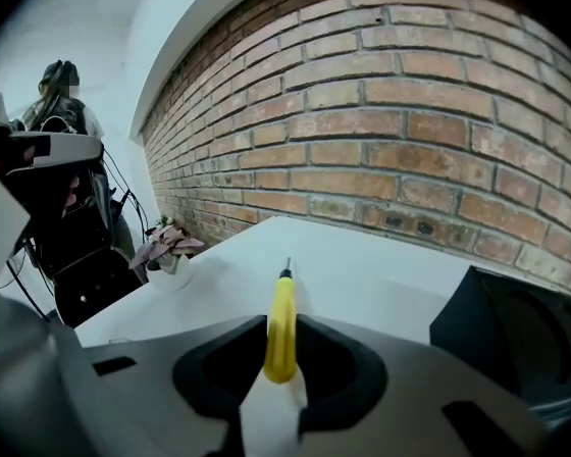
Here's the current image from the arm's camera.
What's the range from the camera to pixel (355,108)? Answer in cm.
23.4 cm.

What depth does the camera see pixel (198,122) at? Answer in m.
0.502 m.

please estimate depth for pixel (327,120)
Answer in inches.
10.7 in.

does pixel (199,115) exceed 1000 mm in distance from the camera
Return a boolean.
False

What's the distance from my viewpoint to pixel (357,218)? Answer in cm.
31.0 cm.

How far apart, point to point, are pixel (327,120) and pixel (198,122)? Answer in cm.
52.7 cm.

